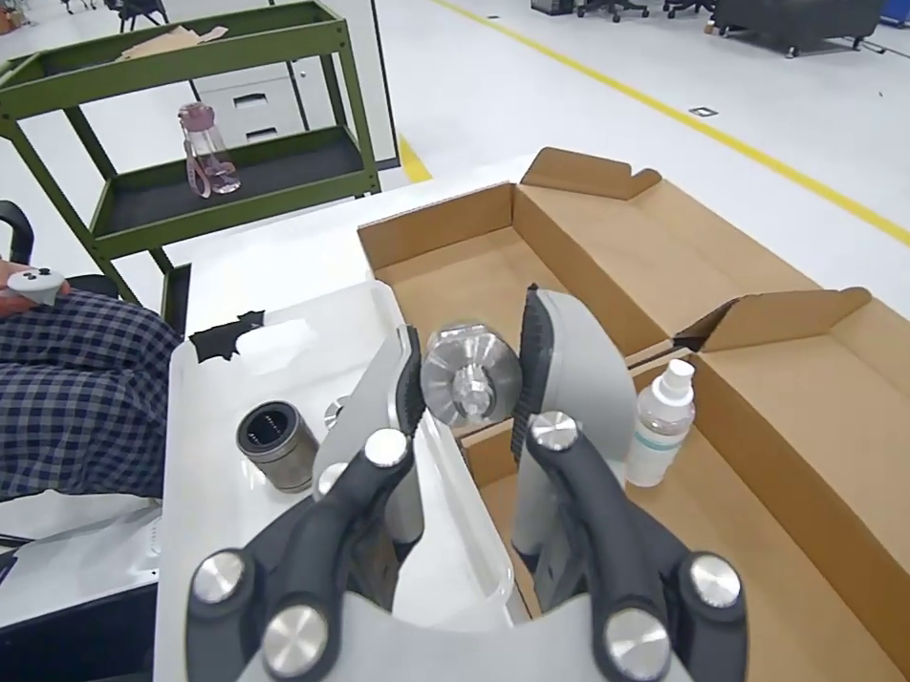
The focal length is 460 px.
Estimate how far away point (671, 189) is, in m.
0.67
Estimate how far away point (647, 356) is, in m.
0.38
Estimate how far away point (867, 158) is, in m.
1.97
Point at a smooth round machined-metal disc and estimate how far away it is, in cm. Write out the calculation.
Pixel: (471, 390)
Edge pixels: (422, 376), (521, 376)
Span in the image = 521 - 422 = 99 px
Physical span ≈ 2.4 cm
Distance from the camera = focal length × physical span / span in the image = 460 × 2.4 / 99 = 11.2 cm
